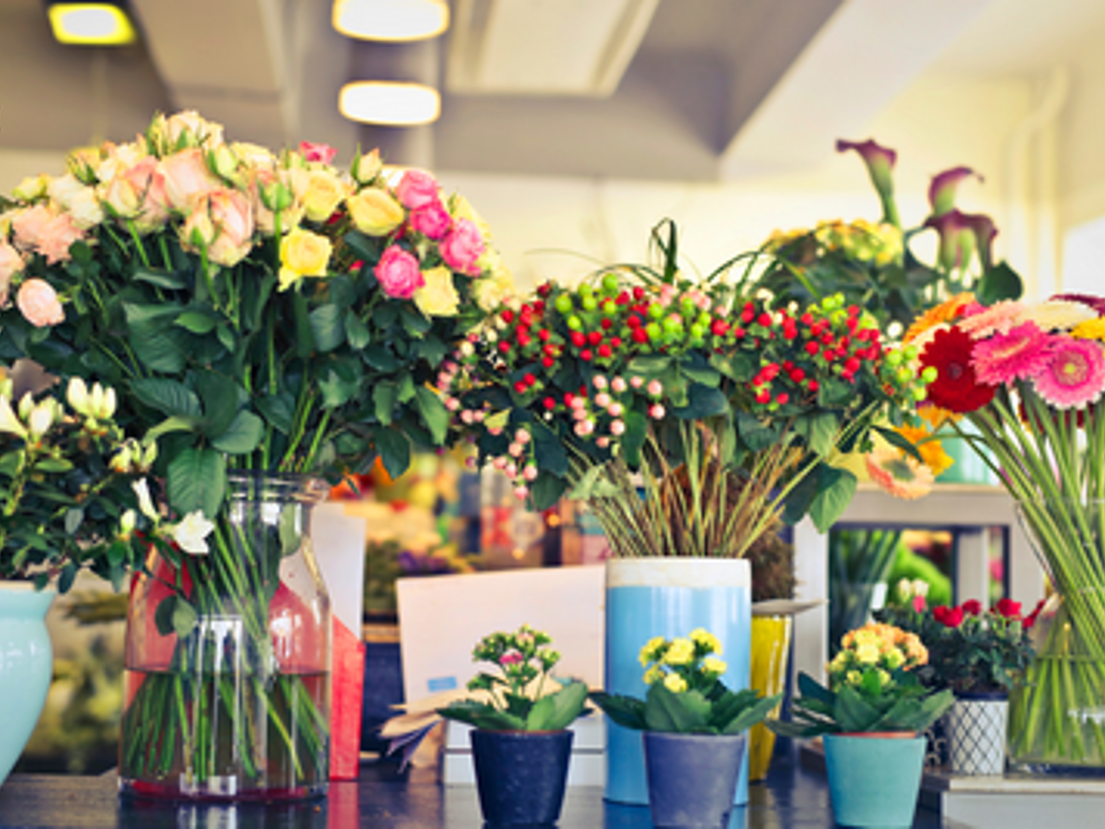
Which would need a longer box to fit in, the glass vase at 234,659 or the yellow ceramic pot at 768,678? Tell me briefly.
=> Going with the glass vase.
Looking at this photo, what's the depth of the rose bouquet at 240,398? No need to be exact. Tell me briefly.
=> Maybe 1.6 m.
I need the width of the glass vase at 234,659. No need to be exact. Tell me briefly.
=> 0.2 m, roughly.
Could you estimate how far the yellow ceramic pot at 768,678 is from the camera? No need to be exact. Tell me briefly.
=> It's roughly 1.9 m from the lens.
